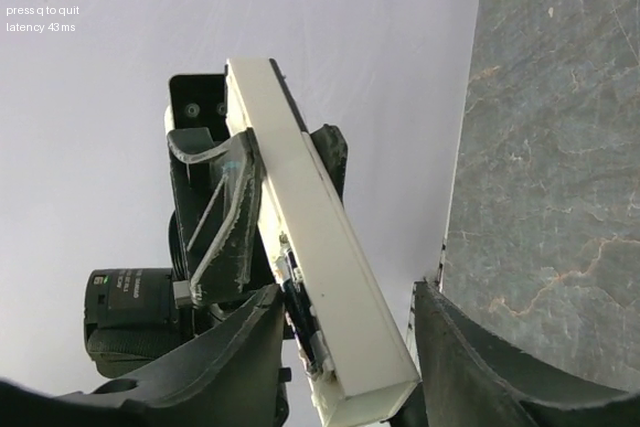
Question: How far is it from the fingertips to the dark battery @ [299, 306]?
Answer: 0.7 in.

